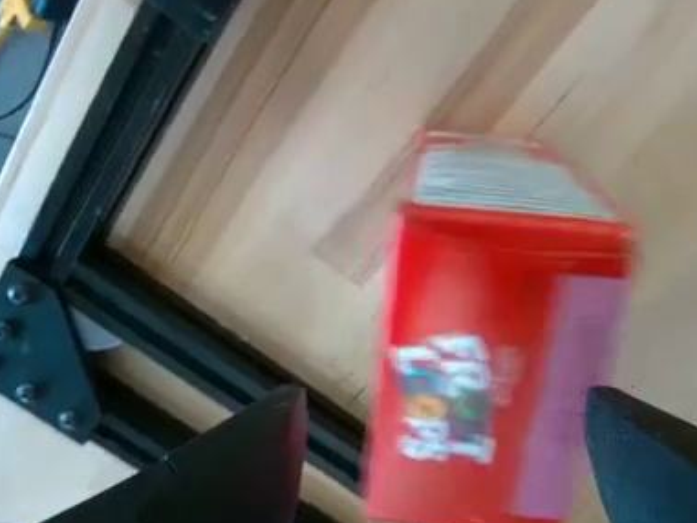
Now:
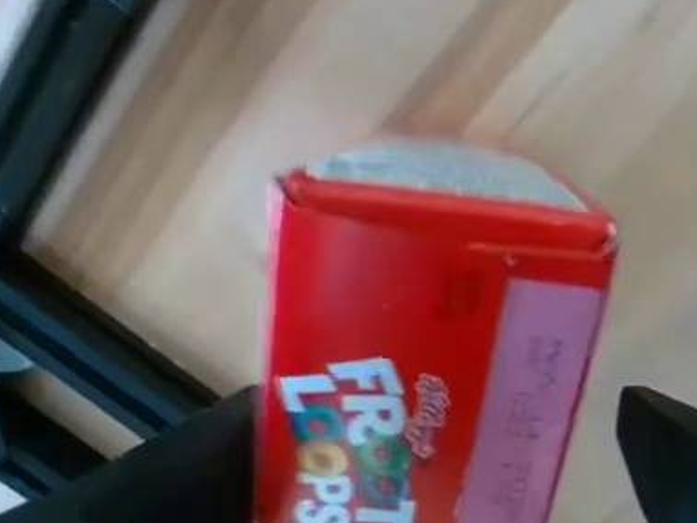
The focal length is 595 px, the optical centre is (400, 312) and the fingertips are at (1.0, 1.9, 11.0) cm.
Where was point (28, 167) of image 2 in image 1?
[117, 174]
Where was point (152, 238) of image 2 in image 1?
[221, 231]
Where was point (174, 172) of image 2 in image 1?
[239, 173]
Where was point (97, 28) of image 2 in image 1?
[178, 55]
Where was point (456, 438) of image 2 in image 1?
[527, 392]
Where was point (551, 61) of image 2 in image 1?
[569, 68]
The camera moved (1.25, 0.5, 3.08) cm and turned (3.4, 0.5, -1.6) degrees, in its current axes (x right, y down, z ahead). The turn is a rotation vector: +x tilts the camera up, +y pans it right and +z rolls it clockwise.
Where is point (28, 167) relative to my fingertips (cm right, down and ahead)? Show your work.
In image 1: (117, 174)
Lens distortion: small
Without the rotation = (117, 174) rotated by (-3.4, -0.5, 1.6) degrees = (118, 202)
Shift in x = 118 − 28 = 90 px
Pixels from centre = 118 − 400 = -282 px
Depth = (focal length × move right − pixels from centre × move ahead) ÷ shift = (595 × 1.25 − (-282) × 3.08) ÷ 90 = (743.75 − (-868.56)) ÷ 90 = 1612.31 ÷ 90 = 17.9 cm
Right of the camera = (x − centre x) × depth ÷ focal length = (28 − 400) × 17.9 ÷ 595 = -11.2 cm
Down from the camera = (y − centre y) × depth ÷ focal length = (167 − 312) × 17.9 ÷ 595 = -4.4 cm
Offset = (right, down, depth) − fingertips = (-11.2, -4.4, 17.9) − (1.0, 1.9, 11.0) = (-12.2, -6.3, 6.9) cm
Would closing now pinch that exact spot? no
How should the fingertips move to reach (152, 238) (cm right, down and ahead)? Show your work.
In image 1: (221, 231)
Lens distortion: small
Without the rotation = (221, 231) rotated by (-3.4, -0.5, 1.6) degrees = (218, 262)
Shift in x = 218 − 152 = 66 px
Pixels from centre = 218 − 400 = -182 px
Depth = (focal length × move right − pixels from centre × move ahead) ÷ shift = (595 × 1.25 − (-182) × 3.08) ÷ 66 = (743.75 − (-560.56)) ÷ 66 = 1304.31 ÷ 66 = 19.8 cm
Right of the camera = (x − centre x) × depth ÷ focal length = (152 − 400) × 19.8 ÷ 595 = -8.3 cm
Down from the camera = (y − centre y) × depth ÷ focal length = (238 − 312) × 19.8 ÷ 595 = -2.5 cm
Offset = (right, down, depth) − fingertips = (-8.3, -2.5, 19.8) − (1.0, 1.9, 11.0) = (-9.3, -4.4, 8.8) cm
Would closing now pinch that exact spot? no
